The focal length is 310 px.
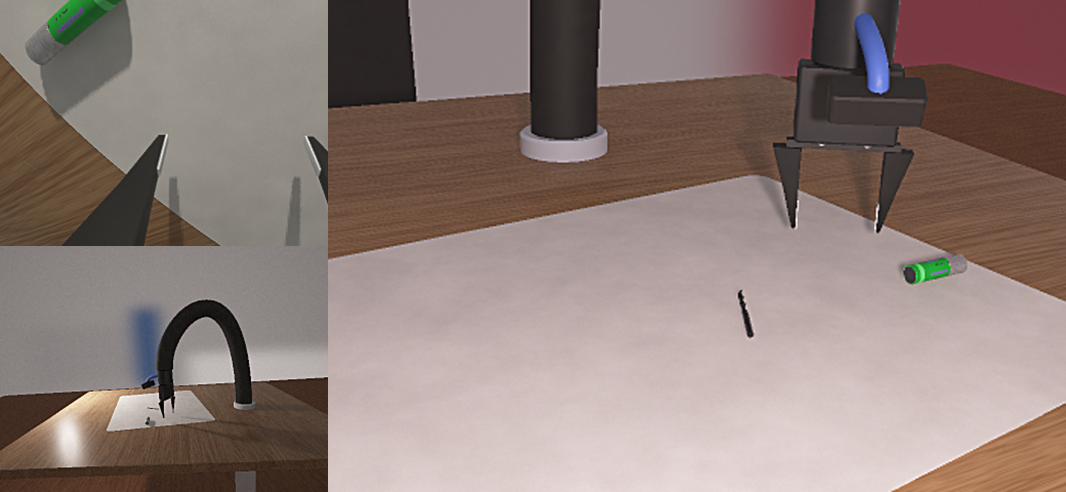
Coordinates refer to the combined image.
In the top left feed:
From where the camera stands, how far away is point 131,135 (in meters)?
0.157

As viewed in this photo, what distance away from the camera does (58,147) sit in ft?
0.561

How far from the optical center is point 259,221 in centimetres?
17.9

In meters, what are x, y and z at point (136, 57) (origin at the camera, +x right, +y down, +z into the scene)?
(-0.013, -0.029, 0.133)

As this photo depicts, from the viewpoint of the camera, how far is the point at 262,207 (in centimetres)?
17.2

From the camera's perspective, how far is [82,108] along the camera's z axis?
153mm

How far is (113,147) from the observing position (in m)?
0.163

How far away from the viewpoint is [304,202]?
0.166m

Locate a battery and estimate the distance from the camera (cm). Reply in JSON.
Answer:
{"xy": [75, 17], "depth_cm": 11.3}

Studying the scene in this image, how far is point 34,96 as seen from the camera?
15.5 centimetres
